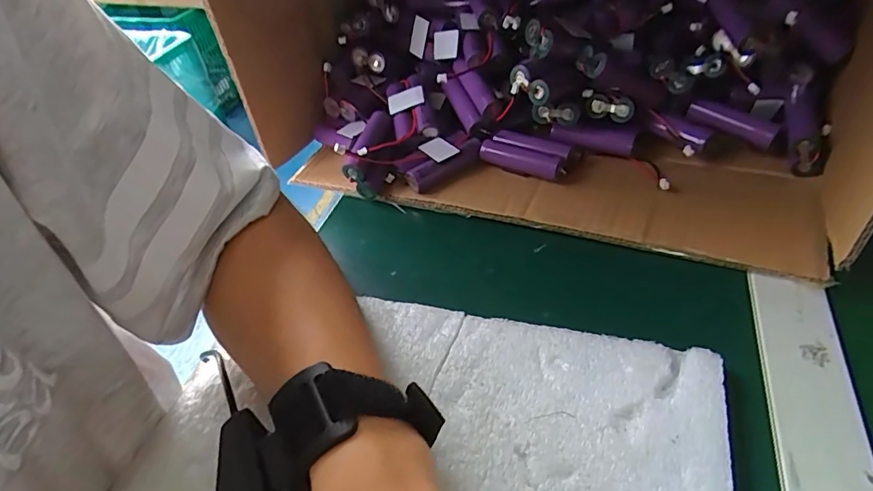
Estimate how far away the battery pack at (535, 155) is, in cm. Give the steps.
Endpoints: (481, 144), (571, 165)
True size ≈ 7.2 cm
Size in the image = √((571 - 481)² + (165 - 144)²) = 92 px
Focal length ≈ 500 px
Depth = focal length · true size / size in the image = 500 · 7.2 / 92 = 39.1 cm
